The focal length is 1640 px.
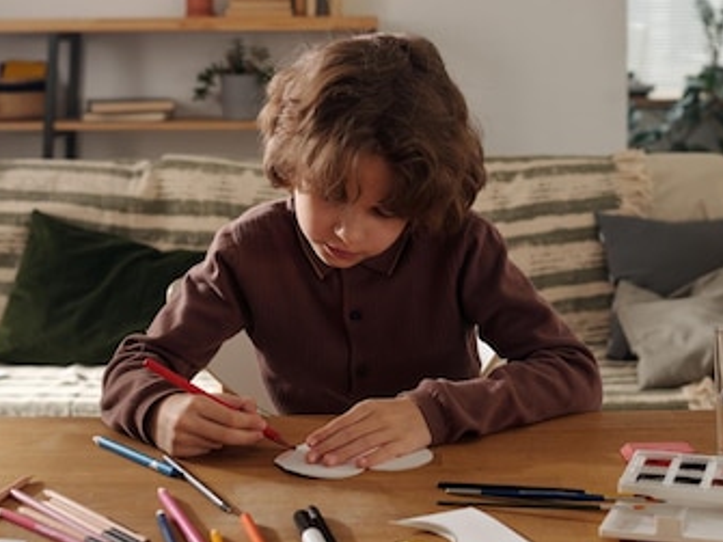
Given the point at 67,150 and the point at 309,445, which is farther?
the point at 67,150

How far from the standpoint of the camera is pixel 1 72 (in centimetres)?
511

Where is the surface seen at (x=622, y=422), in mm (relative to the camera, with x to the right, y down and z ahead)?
(268, 155, 1694)

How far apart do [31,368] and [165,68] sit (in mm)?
1943

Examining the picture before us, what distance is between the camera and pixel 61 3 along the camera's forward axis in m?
5.12

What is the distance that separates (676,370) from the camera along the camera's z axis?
3227mm

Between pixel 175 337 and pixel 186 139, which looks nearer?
pixel 175 337

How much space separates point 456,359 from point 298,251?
23cm

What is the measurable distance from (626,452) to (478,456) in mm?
141

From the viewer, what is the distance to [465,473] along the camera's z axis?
152cm

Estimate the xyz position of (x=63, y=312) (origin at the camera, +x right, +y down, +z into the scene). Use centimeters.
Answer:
(-64, 9, 351)

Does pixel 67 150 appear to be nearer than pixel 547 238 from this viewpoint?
No

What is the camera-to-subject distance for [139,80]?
5.21 meters

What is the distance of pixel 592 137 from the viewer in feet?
17.3

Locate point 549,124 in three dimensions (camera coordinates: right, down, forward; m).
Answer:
(0.60, -0.47, 5.26)

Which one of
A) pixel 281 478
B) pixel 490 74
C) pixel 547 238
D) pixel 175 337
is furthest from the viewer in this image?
pixel 490 74

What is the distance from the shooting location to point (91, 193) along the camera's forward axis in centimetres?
372

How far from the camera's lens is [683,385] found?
3250 millimetres

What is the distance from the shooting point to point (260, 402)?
6.79 ft

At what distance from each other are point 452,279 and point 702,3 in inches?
208

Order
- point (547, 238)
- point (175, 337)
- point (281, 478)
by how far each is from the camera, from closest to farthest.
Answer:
point (281, 478) < point (175, 337) < point (547, 238)

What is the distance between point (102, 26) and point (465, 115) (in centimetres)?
336

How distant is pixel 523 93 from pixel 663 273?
5.83ft
